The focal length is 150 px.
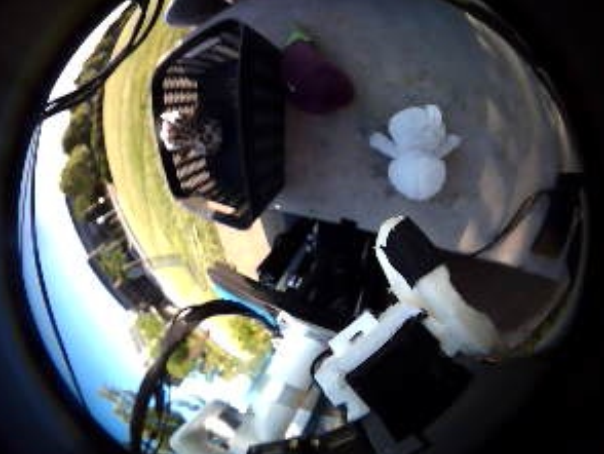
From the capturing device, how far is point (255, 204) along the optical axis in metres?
0.26

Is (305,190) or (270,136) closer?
(270,136)

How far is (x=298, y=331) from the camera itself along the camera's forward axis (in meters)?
0.29

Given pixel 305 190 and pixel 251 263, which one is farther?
pixel 251 263

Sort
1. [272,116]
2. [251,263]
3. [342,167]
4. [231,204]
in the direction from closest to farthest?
[272,116], [342,167], [231,204], [251,263]

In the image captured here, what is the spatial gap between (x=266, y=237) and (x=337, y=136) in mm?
1180

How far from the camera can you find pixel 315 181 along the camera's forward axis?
0.32m

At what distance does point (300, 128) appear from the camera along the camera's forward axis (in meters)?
0.27

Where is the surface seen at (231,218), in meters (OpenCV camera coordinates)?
(-0.144, -0.016, 0.301)

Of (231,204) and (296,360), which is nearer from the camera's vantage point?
(296,360)

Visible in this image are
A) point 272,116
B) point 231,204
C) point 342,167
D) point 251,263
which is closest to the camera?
point 272,116

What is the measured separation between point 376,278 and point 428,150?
0.27 meters

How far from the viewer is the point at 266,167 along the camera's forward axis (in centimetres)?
25.5

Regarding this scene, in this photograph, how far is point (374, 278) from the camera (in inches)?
12.39

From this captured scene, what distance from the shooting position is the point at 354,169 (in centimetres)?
27.6

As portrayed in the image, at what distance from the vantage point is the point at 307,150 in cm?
29.0

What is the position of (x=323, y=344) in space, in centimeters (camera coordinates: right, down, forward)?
(4.6, 25.3, 28.7)

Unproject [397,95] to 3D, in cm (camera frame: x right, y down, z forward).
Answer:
(15.3, -20.9, 17.2)

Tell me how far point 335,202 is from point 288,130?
0.18 meters

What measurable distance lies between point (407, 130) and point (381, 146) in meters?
0.06

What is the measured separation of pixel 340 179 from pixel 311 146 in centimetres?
8.7

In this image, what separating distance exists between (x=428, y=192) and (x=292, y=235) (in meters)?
0.33

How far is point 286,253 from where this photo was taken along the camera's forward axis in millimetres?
386
